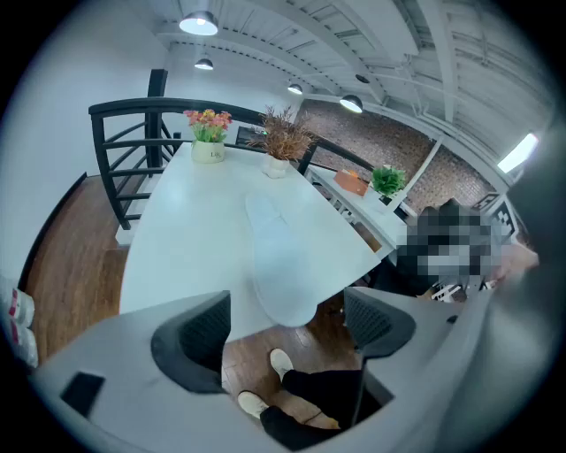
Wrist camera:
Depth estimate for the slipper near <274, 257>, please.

Along the camera's viewing axis, the slipper near <274, 257> is 0.268 metres out.

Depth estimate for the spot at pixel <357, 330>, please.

Along the camera's viewing axis, the spot at pixel <357, 330> is 0.065 metres out.

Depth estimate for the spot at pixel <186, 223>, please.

Along the camera's viewing axis, the spot at pixel <186, 223> is 0.246 metres out.

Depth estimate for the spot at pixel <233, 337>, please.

Along the camera's viewing axis, the spot at pixel <233, 337> is 0.144 metres out.

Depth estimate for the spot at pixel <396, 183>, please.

Along the camera's viewing axis, the spot at pixel <396, 183> is 0.678 metres out.

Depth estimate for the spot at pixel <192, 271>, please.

Along the camera's viewing axis, the spot at pixel <192, 271> is 0.187 metres out.

